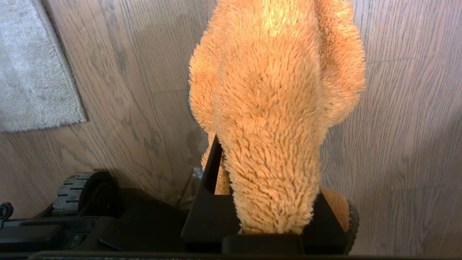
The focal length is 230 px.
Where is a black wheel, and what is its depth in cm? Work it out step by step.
Position in the image: (88, 189)
Edges: (57, 197), (117, 188)
Size in pixels = sqrt((117 - 57)^2 + (197 - 188)^2) = 61 px
Physical size: about 12.9 cm
Depth = focal length * physical size / size in pixels = 230 * 12.9 / 61 = 48.6 cm
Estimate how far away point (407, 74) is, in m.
0.454
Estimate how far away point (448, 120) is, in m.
0.493
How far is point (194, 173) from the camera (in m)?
0.541
